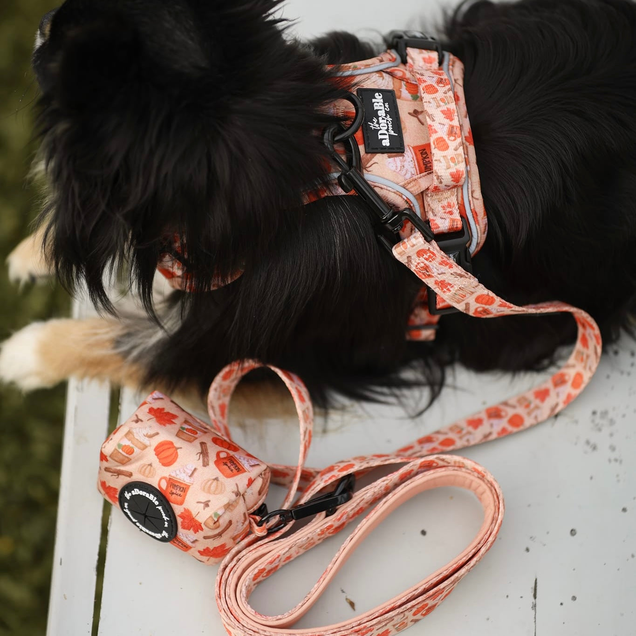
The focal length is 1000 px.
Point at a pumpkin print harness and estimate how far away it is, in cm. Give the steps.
Pixel: (402, 163)
Endpoints: (407, 336), (432, 41)
Size in the image = sqrt((432 - 407)^2 + (336 - 41)^2) = 296 px
Real size ≈ 16.6 cm
Distance = focal length * real size / size in the image = 1000 * 16.6 / 296 = 56.1 cm
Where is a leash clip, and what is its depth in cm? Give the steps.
Pixel: (365, 189)
Endpoints: (327, 127), (429, 242)
Size in the image = sqrt((429 - 327)^2 + (242 - 127)^2) = 154 px
Real size ≈ 8.3 cm
Distance = focal length * real size / size in the image = 1000 * 8.3 / 154 = 53.9 cm
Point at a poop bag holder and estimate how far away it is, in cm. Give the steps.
Pixel: (182, 480)
Endpoints: (113, 432), (249, 528)
Size in the image = sqrt((249 - 113)^2 + (528 - 432)^2) = 166 px
Real size ≈ 9.6 cm
Distance = focal length * real size / size in the image = 1000 * 9.6 / 166 = 57.8 cm
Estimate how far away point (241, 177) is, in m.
0.514
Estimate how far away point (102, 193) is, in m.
0.512
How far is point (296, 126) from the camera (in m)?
0.526
